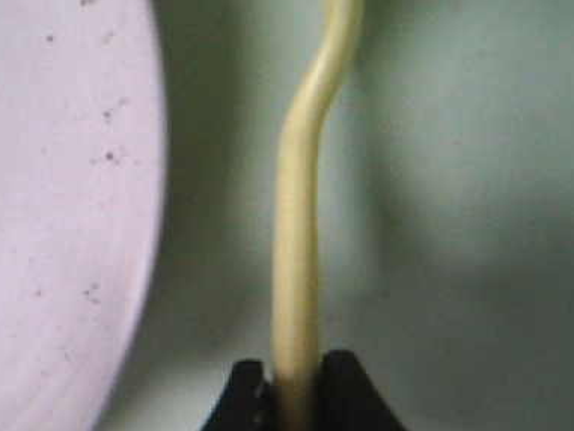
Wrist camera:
the spot at 161,172 camera range (centimetres)	11.9
the spot at 455,55 z distance from camera (centimetres)	12.9
the spot at 466,329 observed depth (centimetres)	13.1
which nearer the spot at 339,0 vs the spot at 50,223	spot at 339,0
